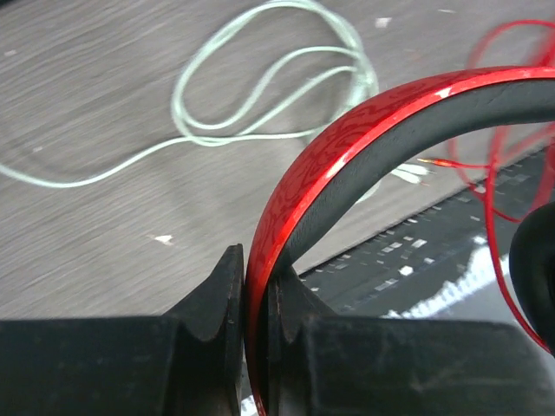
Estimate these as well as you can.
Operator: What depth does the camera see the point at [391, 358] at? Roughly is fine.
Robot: 0.04 metres
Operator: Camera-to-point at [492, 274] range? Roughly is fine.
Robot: 0.46 metres
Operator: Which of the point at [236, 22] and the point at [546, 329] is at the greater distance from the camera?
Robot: The point at [236, 22]
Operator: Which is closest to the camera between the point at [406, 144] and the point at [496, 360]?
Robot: The point at [496, 360]
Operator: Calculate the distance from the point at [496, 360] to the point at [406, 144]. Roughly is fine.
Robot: 0.07 metres
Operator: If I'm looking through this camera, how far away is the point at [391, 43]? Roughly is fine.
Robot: 0.35 metres
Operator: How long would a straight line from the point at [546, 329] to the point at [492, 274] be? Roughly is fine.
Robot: 0.34 metres
